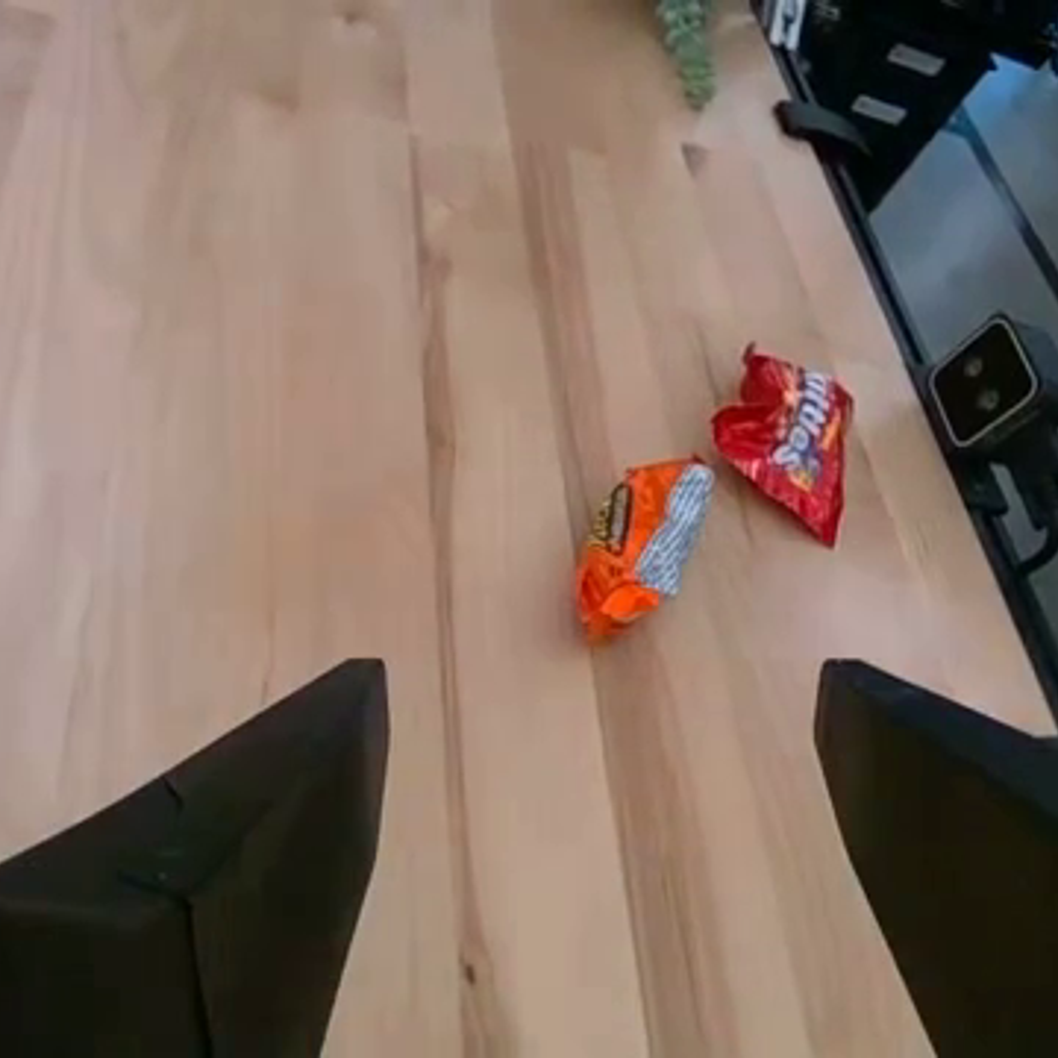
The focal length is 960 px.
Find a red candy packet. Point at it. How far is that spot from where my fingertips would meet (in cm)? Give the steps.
Where the fingertips would meet: at (613, 707), depth ~ 11.0 cm
Red candy packet: at (783, 430), depth ~ 35.8 cm
Forward = object depth - fingertip depth = 35.8 - 11.0 = 24.8 cm
Right of the fingertips ~ 8.7 cm
Down from the fingertips ~ -6.0 cm
Straight-line distance = sqrt(forward**2 + right**2 + down**2) = sqrt(24.8**2 + 8.7**2 + (-6.0)**2) = 27.0 cm
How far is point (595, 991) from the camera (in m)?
0.234
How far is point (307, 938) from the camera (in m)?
0.083
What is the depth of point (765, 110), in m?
0.531
